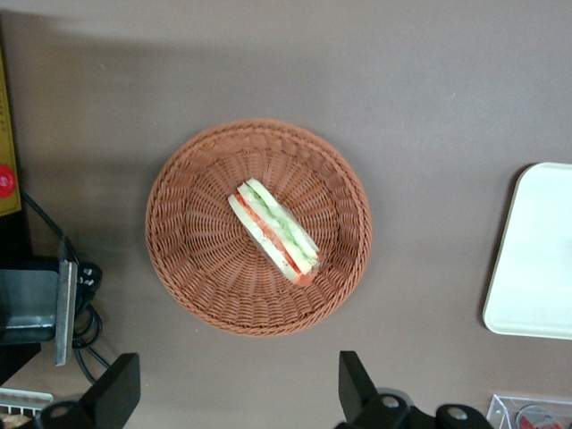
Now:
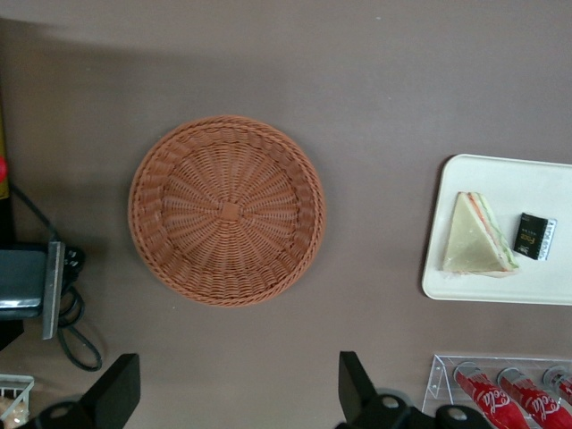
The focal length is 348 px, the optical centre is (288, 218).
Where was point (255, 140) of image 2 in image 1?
[290, 147]
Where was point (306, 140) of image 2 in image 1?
[350, 146]
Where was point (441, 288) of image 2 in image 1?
[505, 321]
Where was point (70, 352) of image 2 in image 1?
[88, 372]
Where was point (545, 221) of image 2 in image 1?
out of view
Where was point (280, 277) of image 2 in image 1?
[316, 305]
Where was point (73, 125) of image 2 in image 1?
[87, 130]
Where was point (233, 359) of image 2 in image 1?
[261, 388]
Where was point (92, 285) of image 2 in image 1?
[110, 303]
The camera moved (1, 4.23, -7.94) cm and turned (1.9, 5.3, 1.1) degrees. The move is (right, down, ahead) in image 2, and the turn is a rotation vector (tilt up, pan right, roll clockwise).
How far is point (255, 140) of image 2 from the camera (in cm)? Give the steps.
Match in image 1: (290, 147)
Lens distortion: small
Corrected for the turn = (290, 147) rotated by (-1.9, -5.3, -1.1) degrees = (257, 159)
Parallax in y = 159 − 140 = 19 px
Pixels from centre = 159 − 218 = -59 px
Depth = (focal length × move down − pixels from centre × move ahead) ÷ parallax = (348 × 4.23 − (-59) × (-7.94)) ÷ 19 = (1472.04 − 468.46) ÷ 19 = 1003.58 ÷ 19 = 52.8 cm
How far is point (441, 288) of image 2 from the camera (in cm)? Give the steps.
Match in image 1: (505, 321)
Lens distortion: small
Corrected for the turn = (505, 321) rotated by (-1.9, -5.3, -1.1) degrees = (466, 324)
Parallax in y = 324 − 288 = 36 px
Pixels from centre = 324 − 218 = 106 px
Depth = (focal length × move down − pixels from centre × move ahead) ÷ parallax = (348 × 4.23 − 106 × (-7.94)) ÷ 36 = (1472.04 − (-841.64)) ÷ 36 = 2313.68 ÷ 36 = 64.3 cm
